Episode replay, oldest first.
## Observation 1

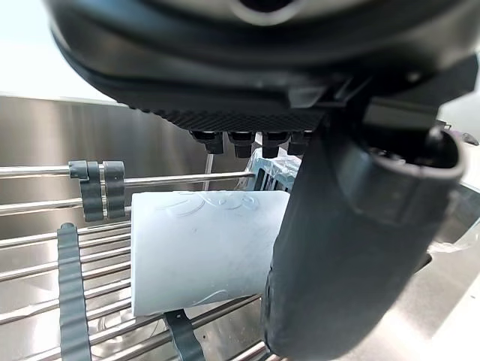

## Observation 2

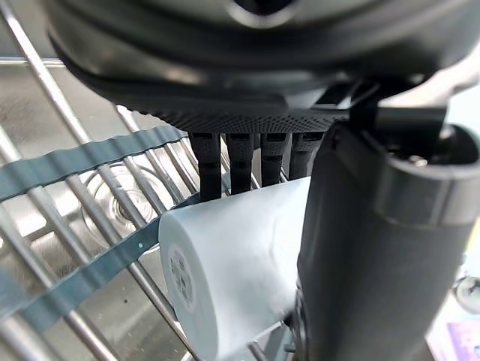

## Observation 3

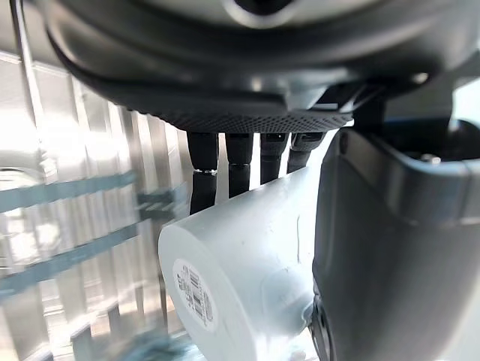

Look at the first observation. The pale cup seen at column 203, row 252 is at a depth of 9.5 centimetres.
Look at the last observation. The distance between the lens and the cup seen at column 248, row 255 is 7.4 centimetres.
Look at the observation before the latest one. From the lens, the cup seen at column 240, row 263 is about 7.5 centimetres away.
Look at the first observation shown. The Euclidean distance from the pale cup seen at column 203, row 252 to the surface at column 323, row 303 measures 5.3 centimetres.
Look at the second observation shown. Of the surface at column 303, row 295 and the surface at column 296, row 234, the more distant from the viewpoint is the surface at column 296, row 234.
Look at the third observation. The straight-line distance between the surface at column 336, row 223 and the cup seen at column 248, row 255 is 3.2 centimetres.
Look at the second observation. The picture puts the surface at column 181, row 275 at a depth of 8.9 centimetres.
